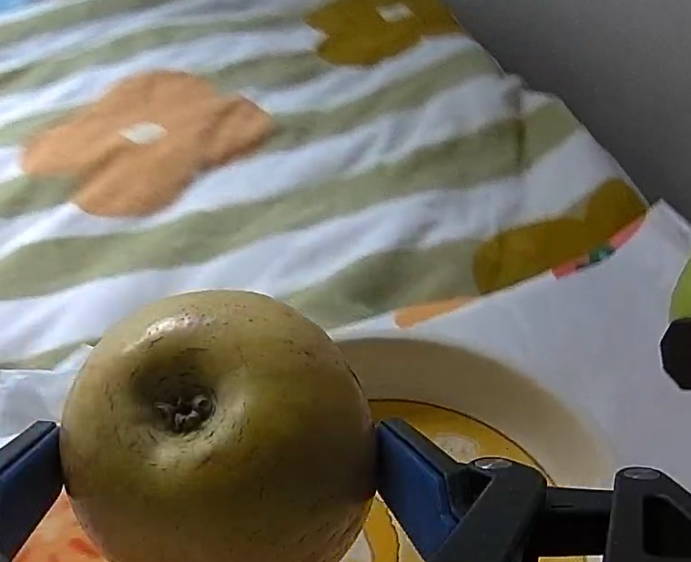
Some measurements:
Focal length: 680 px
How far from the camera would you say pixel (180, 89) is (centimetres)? About 83.2 cm.
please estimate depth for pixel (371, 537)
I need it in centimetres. Around 25.7 cm.
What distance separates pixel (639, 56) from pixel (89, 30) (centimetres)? Close to 80.4 cm.
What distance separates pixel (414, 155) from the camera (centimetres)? About 73.1 cm from the camera.
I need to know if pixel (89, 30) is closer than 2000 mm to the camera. Yep
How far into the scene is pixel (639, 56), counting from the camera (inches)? It's about 33.2 in away.
